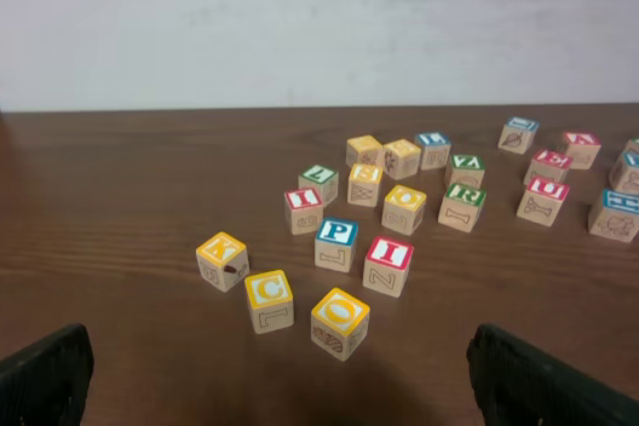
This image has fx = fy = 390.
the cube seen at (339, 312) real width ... 41 mm
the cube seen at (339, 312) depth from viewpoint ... 259 mm
